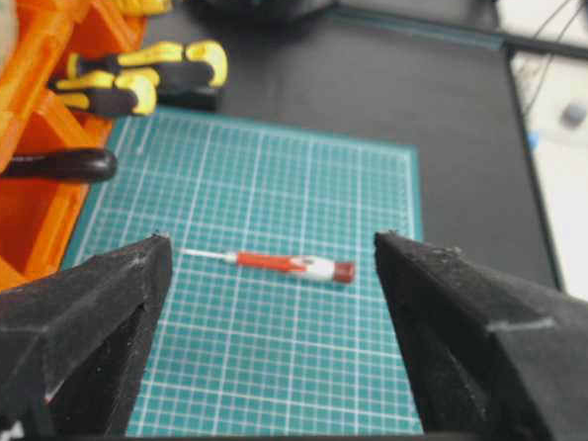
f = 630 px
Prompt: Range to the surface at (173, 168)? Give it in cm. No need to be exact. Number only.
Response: 57

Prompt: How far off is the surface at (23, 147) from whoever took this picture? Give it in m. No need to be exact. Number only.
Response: 0.34

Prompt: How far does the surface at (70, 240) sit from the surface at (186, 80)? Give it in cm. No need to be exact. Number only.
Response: 19

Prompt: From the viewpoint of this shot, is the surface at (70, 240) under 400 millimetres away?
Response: No

